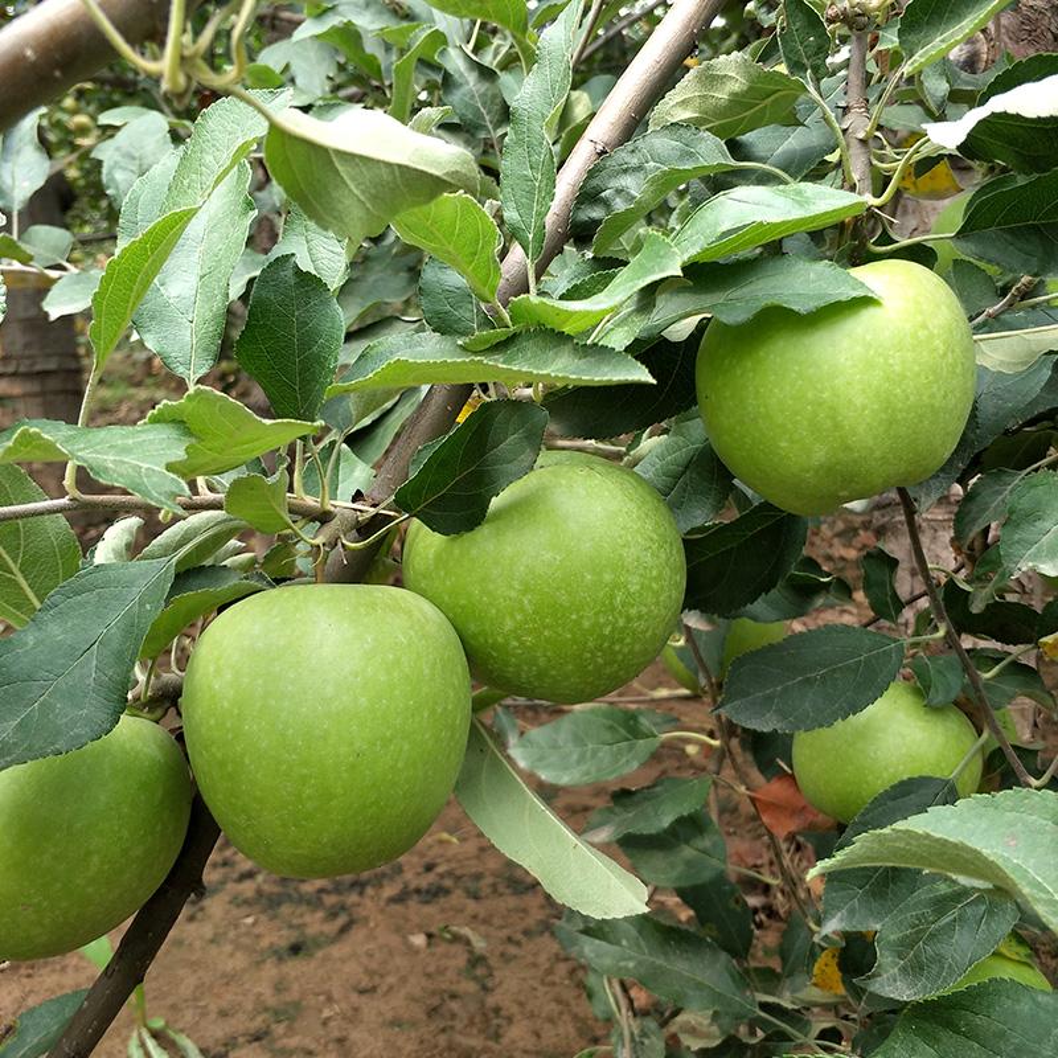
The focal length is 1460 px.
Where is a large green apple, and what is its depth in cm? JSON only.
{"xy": [325, 725], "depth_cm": 39.5}
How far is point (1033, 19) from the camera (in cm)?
72.3
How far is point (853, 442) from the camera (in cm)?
41.4
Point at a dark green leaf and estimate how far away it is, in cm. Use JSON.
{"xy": [661, 963], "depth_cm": 61.4}
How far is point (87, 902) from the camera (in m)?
0.428
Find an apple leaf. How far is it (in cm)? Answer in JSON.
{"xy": [486, 364], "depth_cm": 36.7}
